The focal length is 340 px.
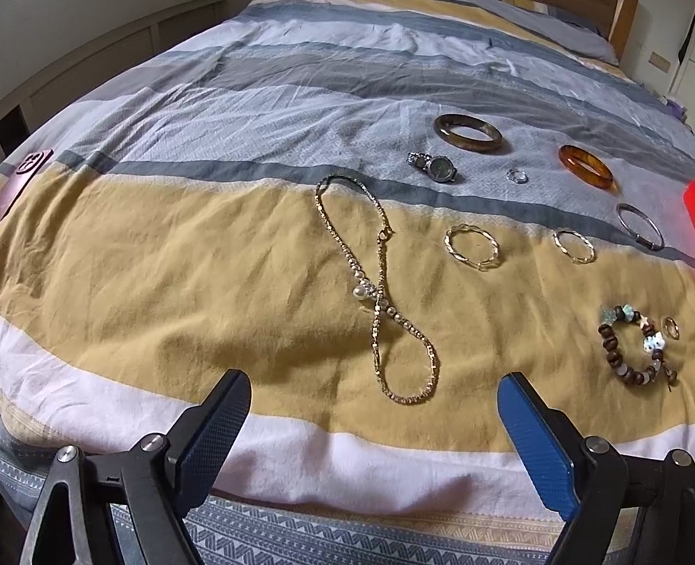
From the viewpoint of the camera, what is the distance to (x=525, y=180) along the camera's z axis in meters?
0.27

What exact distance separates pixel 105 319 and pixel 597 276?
1.162ft

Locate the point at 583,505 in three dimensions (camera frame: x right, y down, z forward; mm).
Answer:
(46, 46, 44)

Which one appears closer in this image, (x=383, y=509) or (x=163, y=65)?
(x=383, y=509)

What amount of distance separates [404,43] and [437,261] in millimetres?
601

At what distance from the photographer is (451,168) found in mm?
271

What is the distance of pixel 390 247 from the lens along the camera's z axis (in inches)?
8.38

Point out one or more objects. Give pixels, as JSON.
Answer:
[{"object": "necklace", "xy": [378, 285]}]

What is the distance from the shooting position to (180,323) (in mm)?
181

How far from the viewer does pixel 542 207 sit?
249mm

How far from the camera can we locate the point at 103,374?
158 millimetres

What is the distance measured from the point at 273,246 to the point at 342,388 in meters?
0.10

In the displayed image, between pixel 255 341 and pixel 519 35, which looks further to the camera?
pixel 519 35

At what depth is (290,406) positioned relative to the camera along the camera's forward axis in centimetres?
15.9

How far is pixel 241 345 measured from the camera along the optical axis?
0.17 metres

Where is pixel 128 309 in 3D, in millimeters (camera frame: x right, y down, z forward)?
(-145, 18, 187)

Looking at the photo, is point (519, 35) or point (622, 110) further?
point (519, 35)

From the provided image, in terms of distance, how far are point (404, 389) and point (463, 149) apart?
244 millimetres
